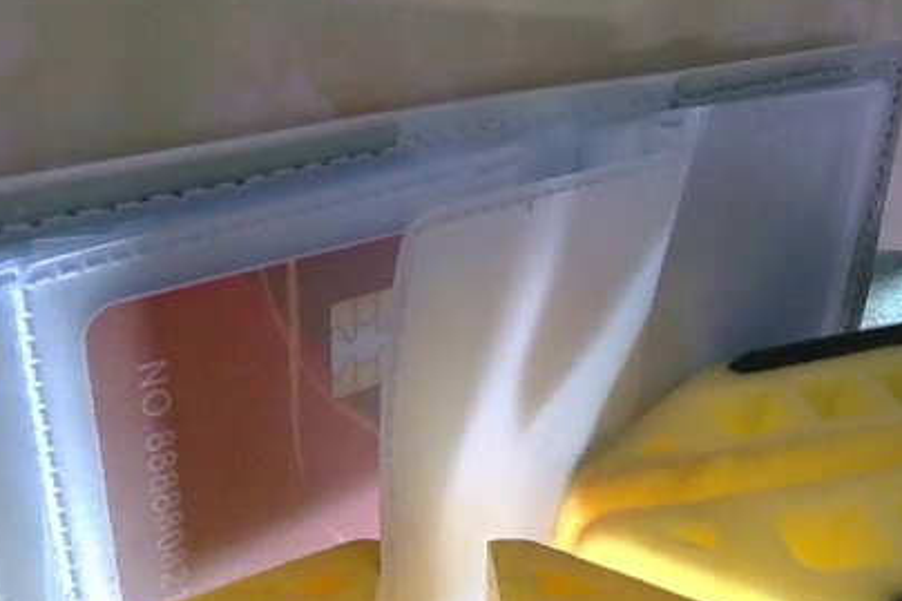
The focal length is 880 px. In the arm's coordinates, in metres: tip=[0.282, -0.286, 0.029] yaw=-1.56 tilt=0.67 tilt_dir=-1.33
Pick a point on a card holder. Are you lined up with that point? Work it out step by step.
Card holder: pixel (789, 137)
Where the gripper would land if lowered vertically: (419, 512)
Gap right in the picture: about 0.068 m
Gap up in the picture: about 0.032 m
Picture right, in the arm's axes = (cos(yaw), sin(yaw)) = (cos(-1.56), sin(-1.56)) = (0.011, -1.000)
Picture up, in the arm's axes = (-sin(yaw), cos(yaw)) = (1.000, 0.011)
Move = gap right * picture right + gap up * picture up = 0.068 * (0.011, -1.000) + 0.032 * (1.000, 0.011) = (0.033, -0.068) m
New position = tip + move = (0.282, -0.286) + (0.033, -0.068) = (0.315, -0.354) m
Distance to move = sqrt(0.033^2 + (-0.068)^2) = 0.076 m
Lined up (within 0.02 m)? 0.076 >= 0.02, so no
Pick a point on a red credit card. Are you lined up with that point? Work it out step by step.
Red credit card: pixel (233, 383)
Where the gripper would land if lowered vertically: (419, 512)
Gap right in the picture: about -0.019 m
Gap up in the picture: about 0.021 m
Picture right, in the arm's axes = (cos(yaw), sin(yaw)) = (cos(-1.56), sin(-1.56)) = (0.011, -1.000)
Picture up, in the arm's axes = (-sin(yaw), cos(yaw)) = (1.000, 0.011)
Move = gap right * picture right + gap up * picture up = -0.019 * (0.011, -1.000) + 0.021 * (1.000, 0.011) = (0.021, 0.019) m
New position = tip + move = (0.282, -0.286) + (0.021, 0.019) = (0.303, -0.267) m
Distance to move = sqrt(0.021^2 + 0.019^2) = 0.028 m
Lined up (within 0.02 m)? 0.028 >= 0.02, so no
